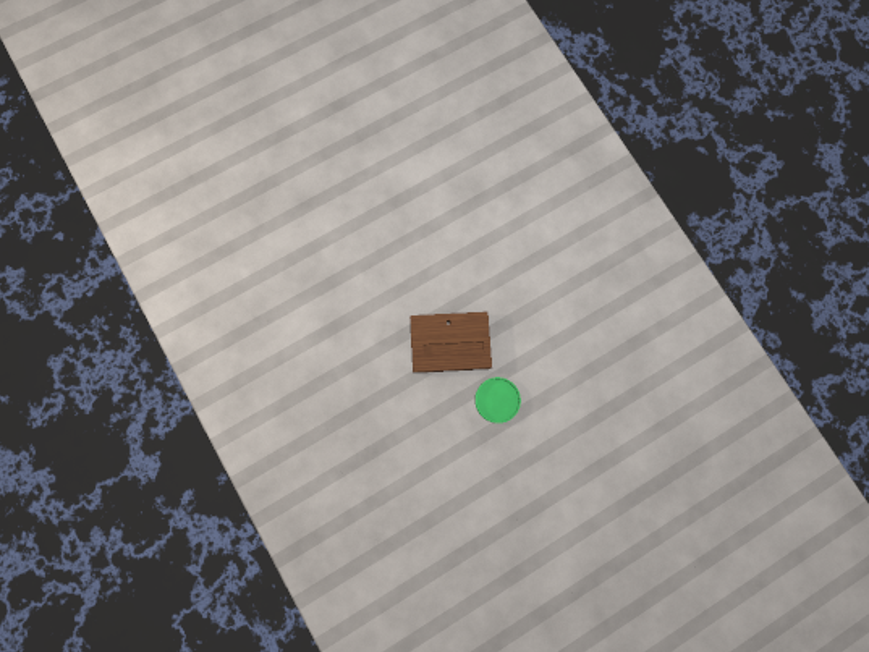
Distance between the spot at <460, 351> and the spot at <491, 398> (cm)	7.0 cm
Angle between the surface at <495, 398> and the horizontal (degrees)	0°
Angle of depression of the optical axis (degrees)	80°
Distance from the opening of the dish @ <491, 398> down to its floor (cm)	0.7 cm
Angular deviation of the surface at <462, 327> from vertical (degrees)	90°
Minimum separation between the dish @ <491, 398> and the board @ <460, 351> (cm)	1.2 cm
